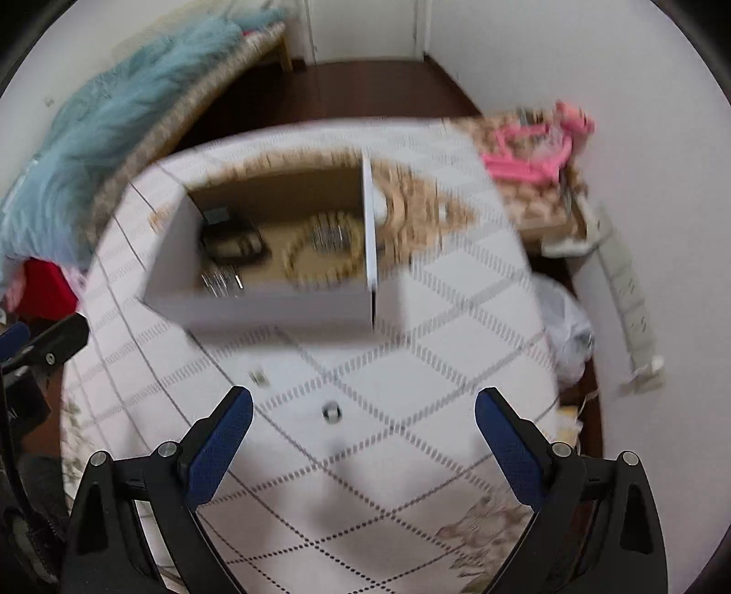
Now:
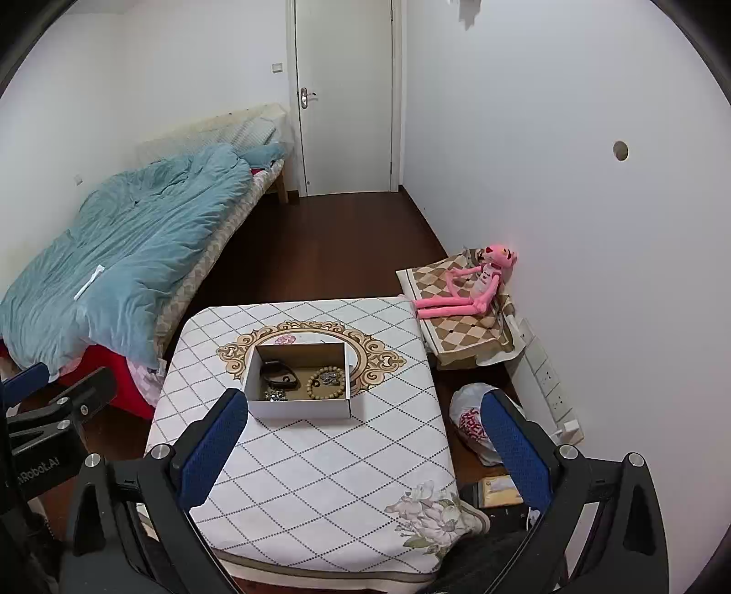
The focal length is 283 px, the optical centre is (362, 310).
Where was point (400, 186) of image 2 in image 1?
[426, 55]
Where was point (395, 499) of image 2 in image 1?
[459, 513]
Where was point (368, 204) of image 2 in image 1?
[388, 69]
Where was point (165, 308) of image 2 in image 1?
[106, 184]
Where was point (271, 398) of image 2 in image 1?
[213, 286]
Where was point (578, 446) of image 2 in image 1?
[655, 393]
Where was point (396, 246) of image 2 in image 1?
[423, 109]
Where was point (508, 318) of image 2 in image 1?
[579, 199]
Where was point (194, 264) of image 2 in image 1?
[153, 124]
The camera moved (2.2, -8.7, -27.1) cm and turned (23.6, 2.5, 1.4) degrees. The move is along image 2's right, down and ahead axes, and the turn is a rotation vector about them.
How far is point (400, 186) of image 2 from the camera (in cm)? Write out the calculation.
Same point in image 1: (426, 55)
Lens distortion: too large to triangulate
Estimated depth ≈ 249.3 cm
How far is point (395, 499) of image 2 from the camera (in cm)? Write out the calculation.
Same point in image 1: (459, 513)
Lens distortion: too large to triangulate
Estimated depth ≈ 36.3 cm
